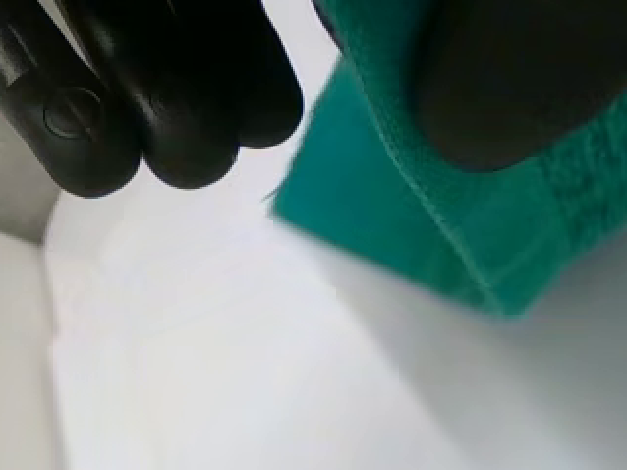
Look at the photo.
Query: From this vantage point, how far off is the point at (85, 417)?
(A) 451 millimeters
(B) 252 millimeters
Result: (A)
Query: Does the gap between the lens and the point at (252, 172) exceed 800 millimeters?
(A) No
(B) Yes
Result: (A)
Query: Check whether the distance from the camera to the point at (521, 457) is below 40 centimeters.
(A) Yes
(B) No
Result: (A)
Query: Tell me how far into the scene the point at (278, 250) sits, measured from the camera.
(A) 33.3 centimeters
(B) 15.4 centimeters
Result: (A)
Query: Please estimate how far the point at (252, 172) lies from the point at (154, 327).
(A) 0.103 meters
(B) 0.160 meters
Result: (A)
